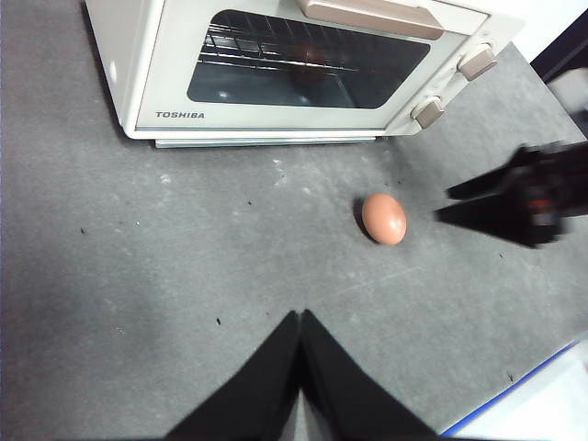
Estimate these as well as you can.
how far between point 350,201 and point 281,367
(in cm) 39.8 cm
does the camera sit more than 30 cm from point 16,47 yes
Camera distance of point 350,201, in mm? 477 mm
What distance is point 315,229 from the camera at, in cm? 43.1 cm
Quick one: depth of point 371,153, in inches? 21.3 in
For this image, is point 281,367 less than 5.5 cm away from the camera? no
